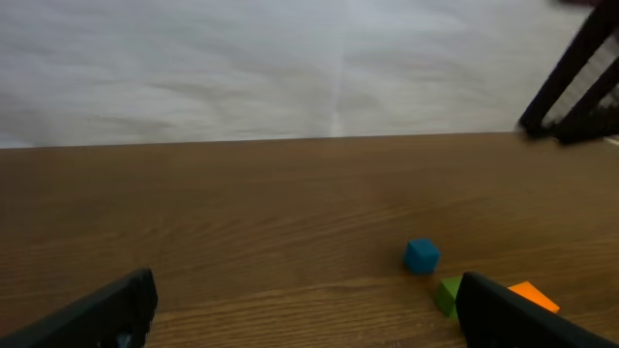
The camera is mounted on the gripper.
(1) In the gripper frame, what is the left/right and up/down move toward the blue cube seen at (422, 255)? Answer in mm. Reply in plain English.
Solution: Move the gripper 116 mm right and 155 mm down.
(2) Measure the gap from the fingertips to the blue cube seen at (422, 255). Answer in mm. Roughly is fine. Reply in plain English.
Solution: It measures 278 mm.
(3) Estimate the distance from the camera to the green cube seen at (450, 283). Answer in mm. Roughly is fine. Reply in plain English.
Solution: Maybe 302 mm.
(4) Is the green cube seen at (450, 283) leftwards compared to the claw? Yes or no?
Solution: No.
